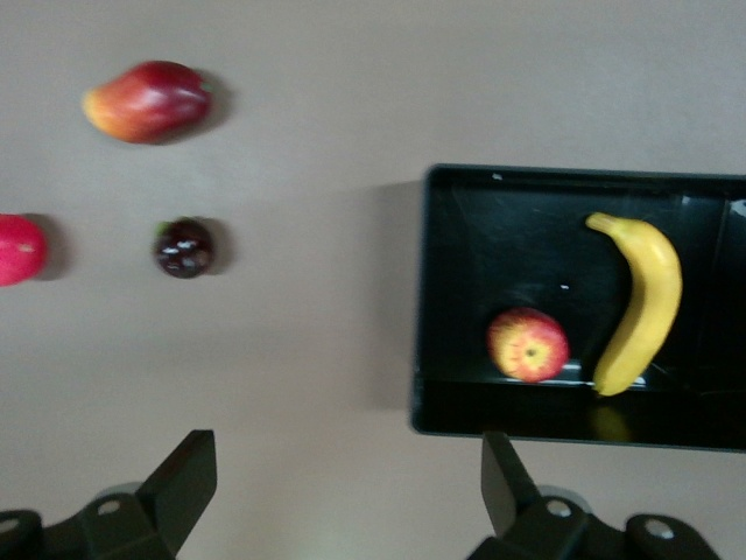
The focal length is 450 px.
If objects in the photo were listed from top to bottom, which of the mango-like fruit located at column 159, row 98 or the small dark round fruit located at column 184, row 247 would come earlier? The mango-like fruit
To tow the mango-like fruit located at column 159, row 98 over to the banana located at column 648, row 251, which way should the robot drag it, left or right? Right
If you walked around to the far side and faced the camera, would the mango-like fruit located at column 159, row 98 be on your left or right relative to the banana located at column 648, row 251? Right
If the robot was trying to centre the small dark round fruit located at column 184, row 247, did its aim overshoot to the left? No
